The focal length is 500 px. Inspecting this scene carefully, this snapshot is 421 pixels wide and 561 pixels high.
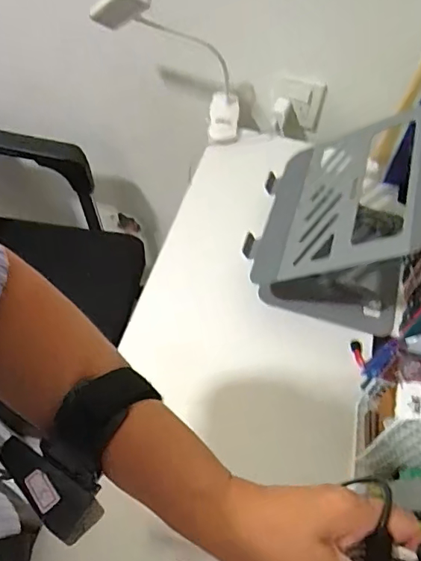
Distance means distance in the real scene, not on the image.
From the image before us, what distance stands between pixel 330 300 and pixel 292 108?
1.319ft

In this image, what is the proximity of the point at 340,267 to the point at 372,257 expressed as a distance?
36 millimetres

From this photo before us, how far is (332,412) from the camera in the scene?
617 millimetres

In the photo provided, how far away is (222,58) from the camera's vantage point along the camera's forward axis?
0.85 metres

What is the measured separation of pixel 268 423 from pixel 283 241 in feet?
0.80

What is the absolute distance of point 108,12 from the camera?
778mm

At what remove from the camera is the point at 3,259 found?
29.6cm

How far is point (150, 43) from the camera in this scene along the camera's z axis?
0.86 meters

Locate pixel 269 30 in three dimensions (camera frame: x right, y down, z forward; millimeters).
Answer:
(86, -369, 796)

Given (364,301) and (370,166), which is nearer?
(364,301)

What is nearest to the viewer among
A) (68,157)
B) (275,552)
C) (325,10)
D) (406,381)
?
(275,552)

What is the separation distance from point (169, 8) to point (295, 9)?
18.0 centimetres

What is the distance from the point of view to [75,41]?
0.91 m

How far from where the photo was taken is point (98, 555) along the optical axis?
500mm

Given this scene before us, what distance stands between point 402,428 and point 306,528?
0.912 ft

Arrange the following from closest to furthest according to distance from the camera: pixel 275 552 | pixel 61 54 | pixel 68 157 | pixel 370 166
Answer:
pixel 275 552, pixel 370 166, pixel 61 54, pixel 68 157

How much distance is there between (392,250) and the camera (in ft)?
1.83

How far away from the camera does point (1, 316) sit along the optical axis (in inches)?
11.95

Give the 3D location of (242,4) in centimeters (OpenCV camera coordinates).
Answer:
(4.3, -37.7, 73.9)

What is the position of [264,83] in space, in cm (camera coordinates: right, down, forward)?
(9.1, -33.1, 90.3)

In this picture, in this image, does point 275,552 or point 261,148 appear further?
point 261,148

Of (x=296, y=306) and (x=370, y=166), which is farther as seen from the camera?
(x=370, y=166)

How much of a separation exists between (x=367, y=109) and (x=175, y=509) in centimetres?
84.7
